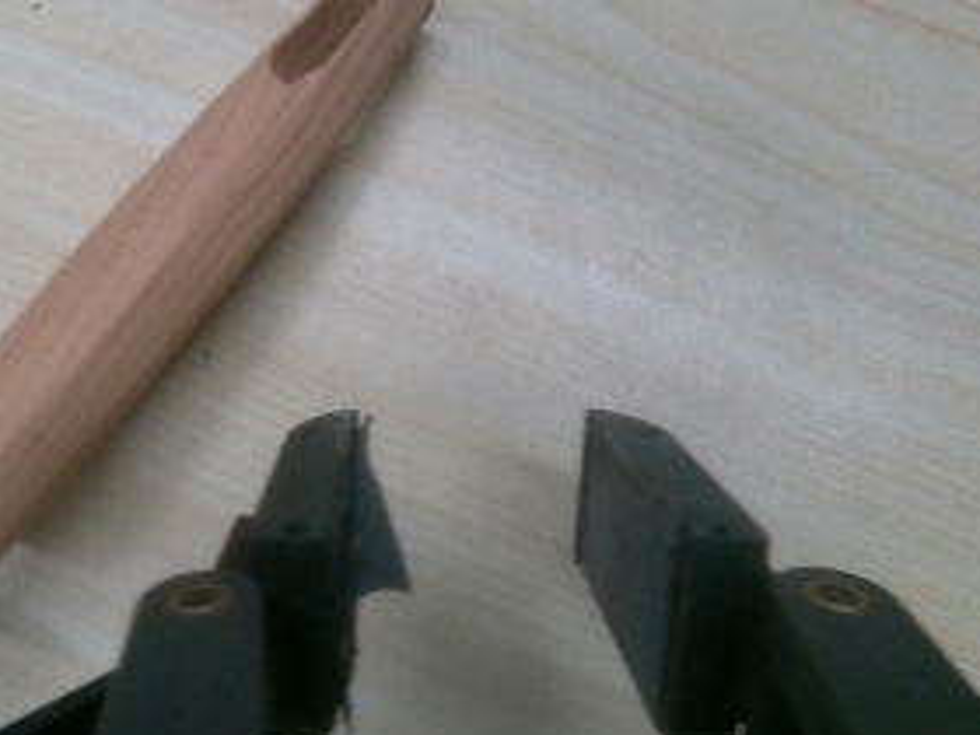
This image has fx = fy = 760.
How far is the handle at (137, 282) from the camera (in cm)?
12.3
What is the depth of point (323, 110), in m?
0.129
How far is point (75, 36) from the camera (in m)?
0.140
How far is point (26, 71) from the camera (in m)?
0.141
